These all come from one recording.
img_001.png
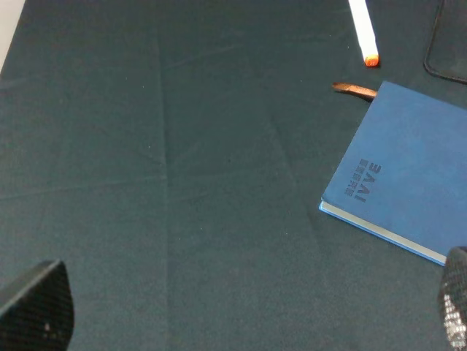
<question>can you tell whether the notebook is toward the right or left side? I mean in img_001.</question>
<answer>right</answer>
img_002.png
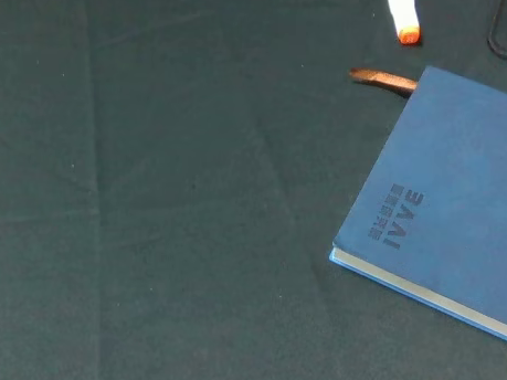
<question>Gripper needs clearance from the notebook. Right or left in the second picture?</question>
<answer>left</answer>
